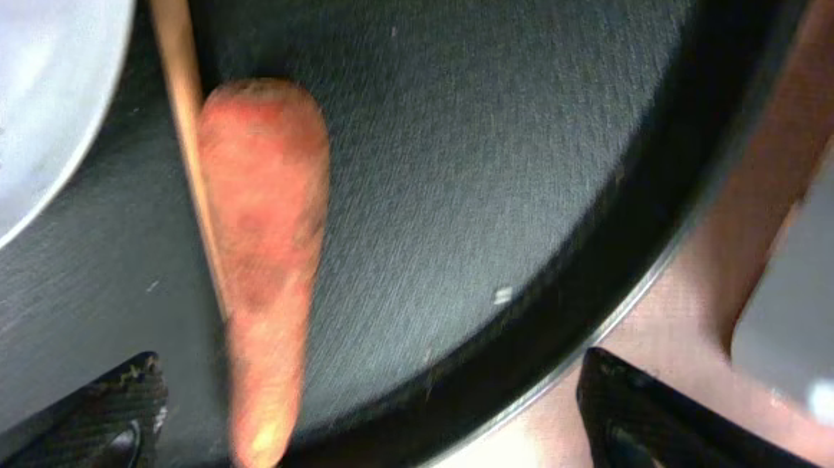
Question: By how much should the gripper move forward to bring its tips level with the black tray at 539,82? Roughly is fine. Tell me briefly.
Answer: Still 8 cm.

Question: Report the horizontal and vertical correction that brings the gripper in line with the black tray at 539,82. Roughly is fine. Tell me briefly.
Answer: Shift it 5 cm right and 4 cm up.

